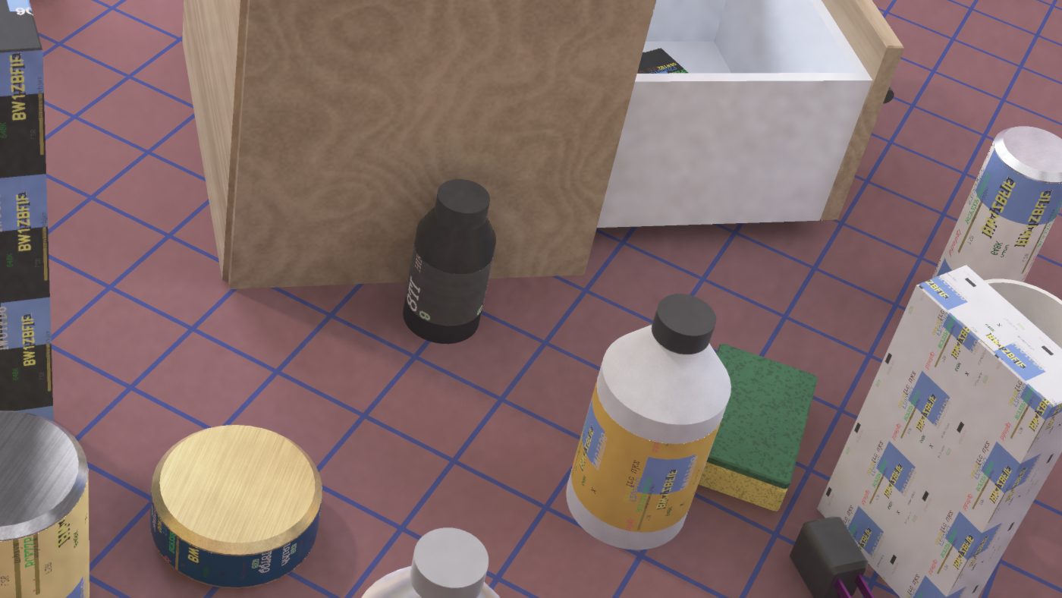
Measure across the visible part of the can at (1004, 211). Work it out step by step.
Real span ~ 5.2 cm
Opposite edges: (969, 195), (1048, 231)
Span in the image = sqrt((1048 - 969)**2 + (231 - 195)**2) = 87 px
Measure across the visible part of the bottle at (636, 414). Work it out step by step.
Real span ~ 6.6 cm
Opposite edges: (591, 399), (713, 442)
Span in the image = sqrt((713 - 591)**2 + (442 - 399)**2) = 129 px
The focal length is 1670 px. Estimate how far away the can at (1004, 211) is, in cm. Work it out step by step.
Depth = focal length * real span / span in the image = 1670 * 5.2 / 87 = 99.8 cm
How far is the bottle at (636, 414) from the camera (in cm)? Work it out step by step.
Depth = focal length * real span / span in the image = 1670 * 6.6 / 129 = 85.4 cm
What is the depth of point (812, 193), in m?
1.089
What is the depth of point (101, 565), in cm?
82.8
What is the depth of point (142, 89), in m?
1.112
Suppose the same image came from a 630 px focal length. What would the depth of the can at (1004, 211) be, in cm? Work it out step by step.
Depth = focal length * real span / span in the image = 630 * 5.2 / 87 = 37.7 cm
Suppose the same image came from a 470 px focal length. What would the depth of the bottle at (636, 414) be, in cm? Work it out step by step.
Depth = focal length * real span / span in the image = 470 * 6.6 / 129 = 24.0 cm
